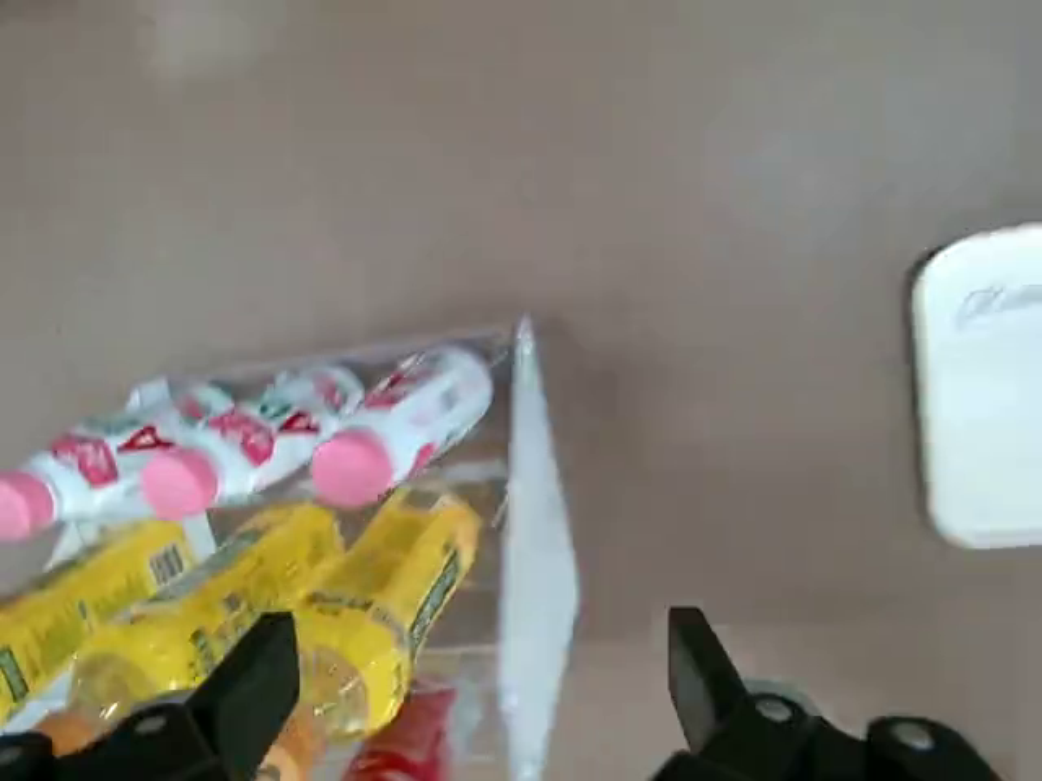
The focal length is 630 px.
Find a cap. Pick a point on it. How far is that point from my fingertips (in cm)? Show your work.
Where the fingertips would meet: pixel (488, 614), depth ≈ 15.6 cm
Cap: pixel (352, 471), depth ≈ 32.5 cm
Forward = object depth - fingertip depth = 32.5 - 15.6 = 16.9 cm
Right of the fingertips ≈ -7.9 cm
Down from the fingertips ≈ -1.4 cm
Distance = sqrt(forward^2 + right^2 + down^2) = sqrt(16.9^2 + (-7.9)^2 + (-1.4)^2) = 18.7 cm
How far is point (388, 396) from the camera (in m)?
0.375
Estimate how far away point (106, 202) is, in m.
0.543
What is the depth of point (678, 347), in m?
0.472
